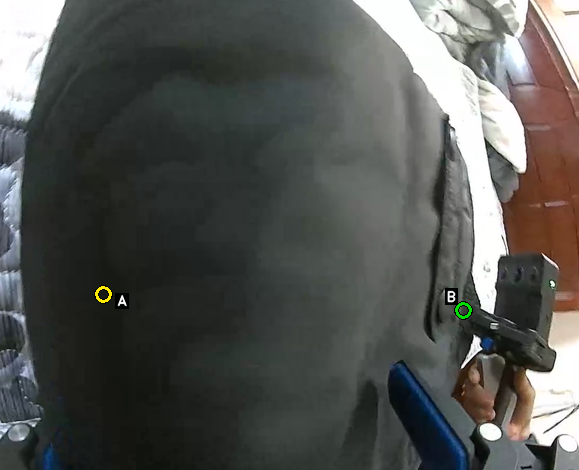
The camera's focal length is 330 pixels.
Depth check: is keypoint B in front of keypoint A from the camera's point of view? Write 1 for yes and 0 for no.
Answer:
0
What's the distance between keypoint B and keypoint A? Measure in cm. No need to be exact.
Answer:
24 cm
